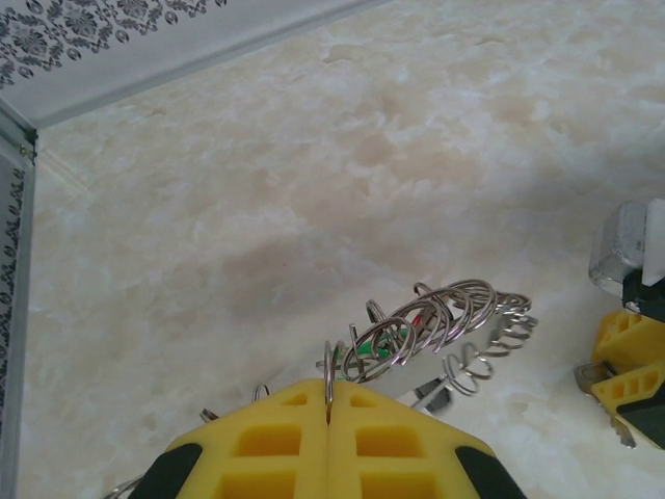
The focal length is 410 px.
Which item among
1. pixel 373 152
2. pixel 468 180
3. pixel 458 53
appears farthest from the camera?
pixel 458 53

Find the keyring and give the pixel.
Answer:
(442, 317)

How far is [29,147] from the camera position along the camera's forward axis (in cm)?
49.8

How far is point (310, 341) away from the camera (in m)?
0.32

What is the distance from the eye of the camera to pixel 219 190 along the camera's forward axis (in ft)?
1.30

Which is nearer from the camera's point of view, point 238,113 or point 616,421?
point 616,421

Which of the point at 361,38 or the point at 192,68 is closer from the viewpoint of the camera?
the point at 361,38

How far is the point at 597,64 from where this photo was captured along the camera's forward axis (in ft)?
1.25

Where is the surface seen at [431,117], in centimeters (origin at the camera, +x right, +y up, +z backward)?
(10.1, 12.8, -38.8)

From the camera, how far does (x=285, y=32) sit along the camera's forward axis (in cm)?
48.3

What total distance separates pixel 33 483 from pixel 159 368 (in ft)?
0.40

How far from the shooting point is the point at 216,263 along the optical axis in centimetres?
36.1

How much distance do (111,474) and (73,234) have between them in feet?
0.76

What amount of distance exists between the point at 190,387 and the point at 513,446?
0.765 feet

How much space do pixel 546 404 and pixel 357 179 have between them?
0.23 m

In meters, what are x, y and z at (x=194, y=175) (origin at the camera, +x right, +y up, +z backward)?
(-0.131, 0.078, -0.410)

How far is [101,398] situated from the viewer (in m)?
0.33

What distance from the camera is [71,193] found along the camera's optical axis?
43.1cm
